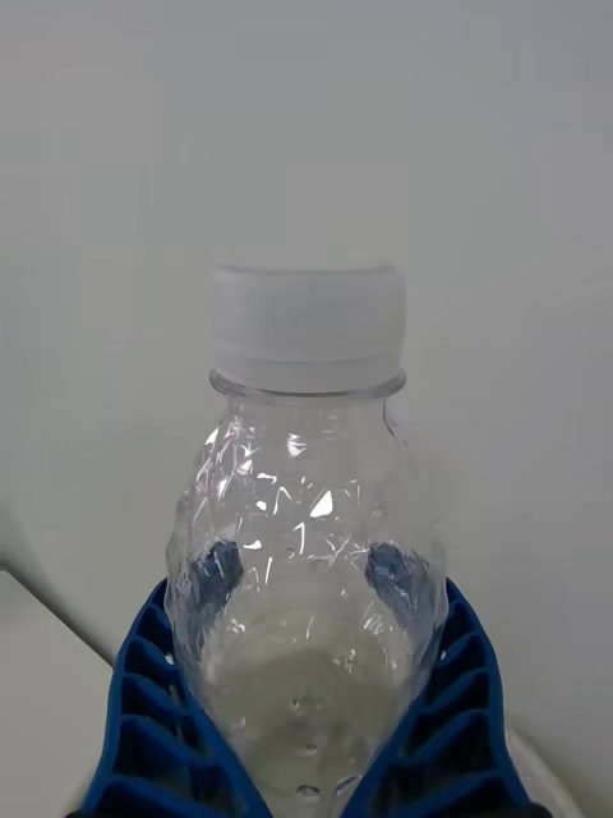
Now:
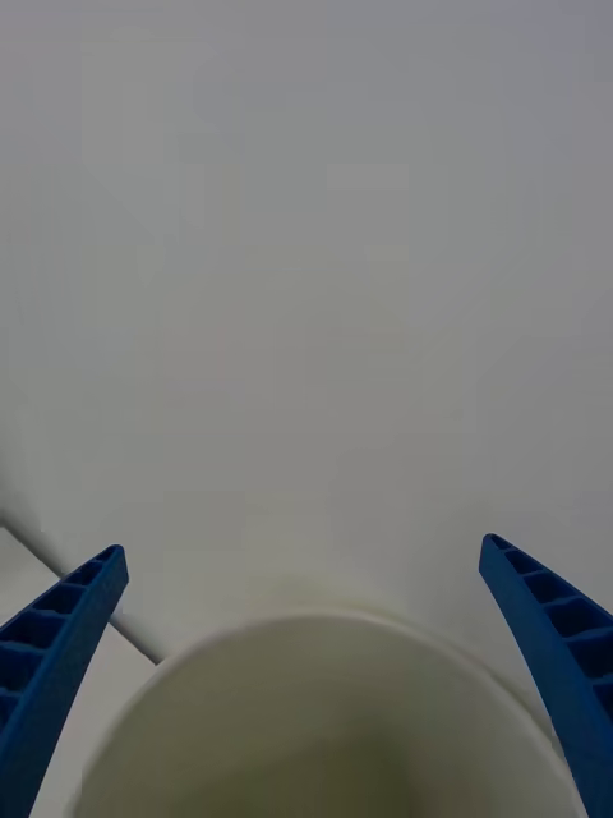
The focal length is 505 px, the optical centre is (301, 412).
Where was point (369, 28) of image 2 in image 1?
[311, 36]
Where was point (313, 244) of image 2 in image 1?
[276, 260]
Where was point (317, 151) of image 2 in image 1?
[272, 165]
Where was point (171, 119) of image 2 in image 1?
[131, 145]
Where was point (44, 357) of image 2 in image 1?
[32, 391]
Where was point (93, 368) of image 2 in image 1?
[78, 400]
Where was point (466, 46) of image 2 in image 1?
[408, 45]
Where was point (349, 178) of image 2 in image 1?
[305, 189]
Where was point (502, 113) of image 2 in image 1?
[450, 110]
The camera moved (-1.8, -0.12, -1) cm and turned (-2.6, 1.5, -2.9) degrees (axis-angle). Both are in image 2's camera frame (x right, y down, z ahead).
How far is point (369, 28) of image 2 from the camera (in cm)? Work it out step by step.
Same point in image 1: (311, 36)
Lens distortion: too large to triangulate
Depth by eye ≈ 17.2 cm
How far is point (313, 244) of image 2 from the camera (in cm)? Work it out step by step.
Same point in image 1: (276, 260)
Lens distortion: small
Without the rotation = (276, 260) rotated by (2.6, -1.5, 2.9) degrees = (271, 233)
Parallax in x = 271 - 313 = -42 px
Pixels from centre = 271 - 301 = -30 px
Depth = (focal length · move right - pixels from centre · move ahead) / parallax = (505 · (-1.8) - (-30) · (-1)) / (-42) = (-909 - 30) / (-42) = -939 / (-42) = 22.4 cm
